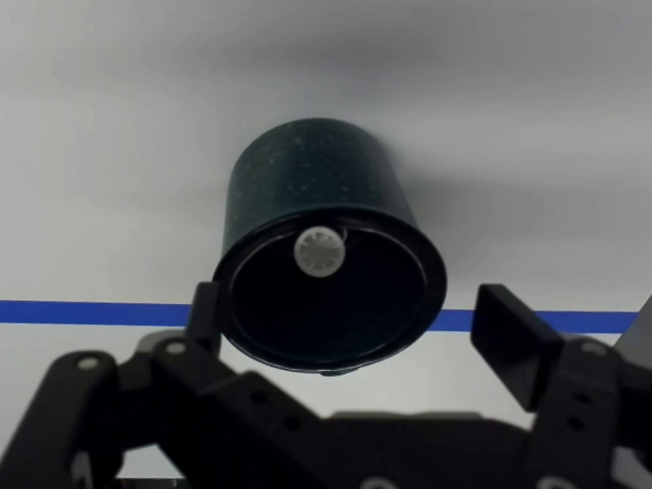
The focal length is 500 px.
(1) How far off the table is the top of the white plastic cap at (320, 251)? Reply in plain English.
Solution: The top of the white plastic cap at (320, 251) is 10.7cm above the table.
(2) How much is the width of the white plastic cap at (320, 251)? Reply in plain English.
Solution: In reality, the white plastic cap at (320, 251) is 1.9cm wide.
